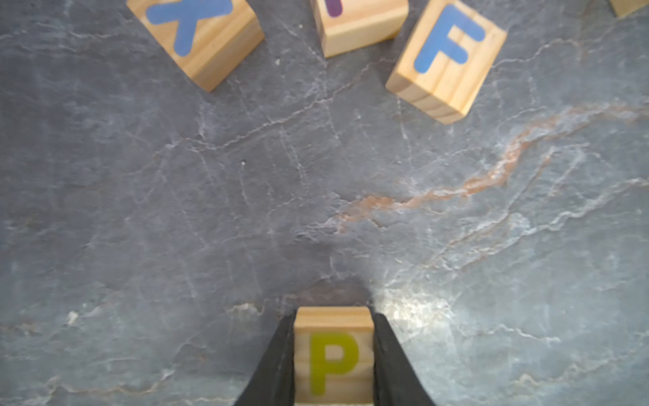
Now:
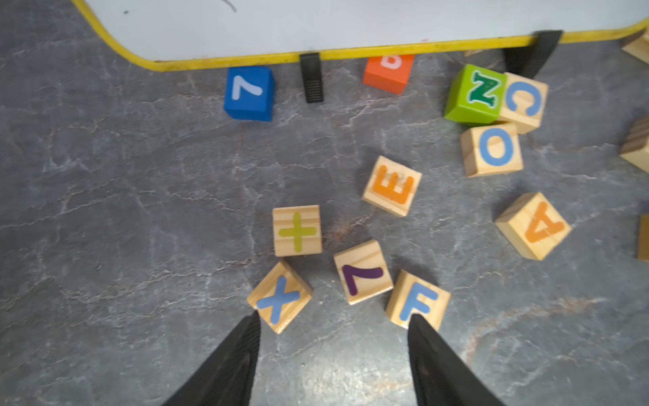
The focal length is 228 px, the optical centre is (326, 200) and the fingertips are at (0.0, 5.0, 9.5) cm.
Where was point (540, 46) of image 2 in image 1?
out of view
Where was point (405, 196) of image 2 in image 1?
out of view
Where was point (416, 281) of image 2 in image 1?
[451, 3]
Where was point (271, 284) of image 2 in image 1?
out of view
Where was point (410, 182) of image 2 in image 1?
out of view
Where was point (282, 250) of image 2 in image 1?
out of view
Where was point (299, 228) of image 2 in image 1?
out of view
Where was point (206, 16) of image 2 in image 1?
out of view
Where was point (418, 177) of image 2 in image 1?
out of view
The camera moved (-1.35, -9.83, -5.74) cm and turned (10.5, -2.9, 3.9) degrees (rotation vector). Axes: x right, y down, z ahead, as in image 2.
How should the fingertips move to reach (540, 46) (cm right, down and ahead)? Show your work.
Match in image 1: out of view, so can't triangulate
Depth ≈ 14.5 cm
Right of the camera ≈ 13.6 cm
Down from the camera ≈ -9.2 cm
From the fingertips = (right, down, depth) - fingertips = (13.6, -9.2, 14.5) - (0.0, 5.0, 9.5) = (13.6, -14.2, 5.0) cm
Between the fingers? no
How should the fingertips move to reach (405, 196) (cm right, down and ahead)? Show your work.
Match in image 1: out of view, so can't triangulate
Depth ≈ 14.8 cm
Right of the camera = (x - centre x) · depth / focal length = (405 - 326) · 14.8 / 228 = 5.1 cm
Down from the camera = (y - centre y) · depth / focal length = (196 - 200) · 14.8 / 228 = -0.3 cm
From the fingertips = (right, down, depth) - fingertips = (5.1, -0.3, 14.8) - (0.0, 5.0, 9.5) = (5.1, -5.3, 5.3) cm
Between the fingers? no
